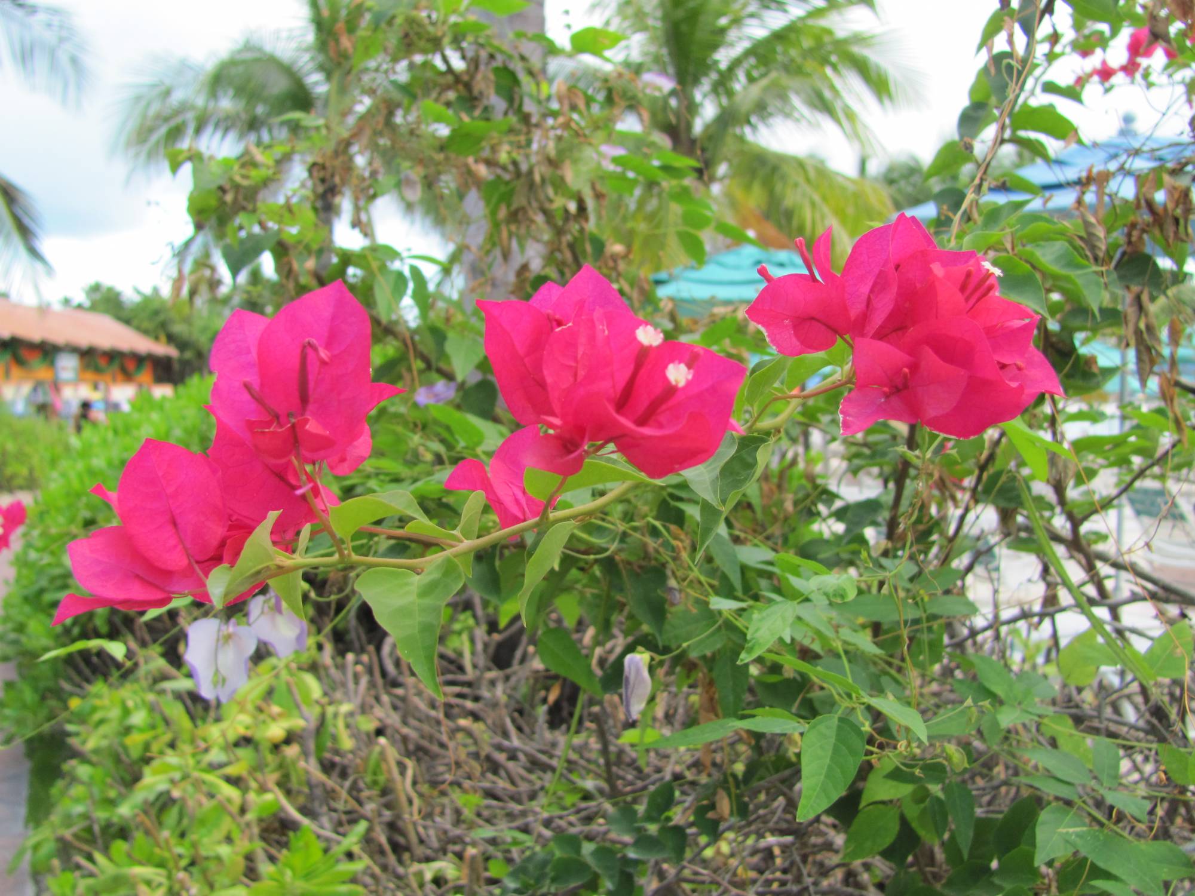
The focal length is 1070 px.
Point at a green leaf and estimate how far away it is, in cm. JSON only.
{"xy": [724, 731], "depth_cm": 40.0}
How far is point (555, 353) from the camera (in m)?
0.277
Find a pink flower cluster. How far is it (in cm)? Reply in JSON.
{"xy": [245, 461], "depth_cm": 29.2}
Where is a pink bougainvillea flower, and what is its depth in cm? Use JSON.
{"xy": [607, 377], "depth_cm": 27.3}
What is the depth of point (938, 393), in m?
0.286
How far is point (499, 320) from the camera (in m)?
0.285
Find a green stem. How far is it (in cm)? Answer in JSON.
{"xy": [465, 543], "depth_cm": 28.8}
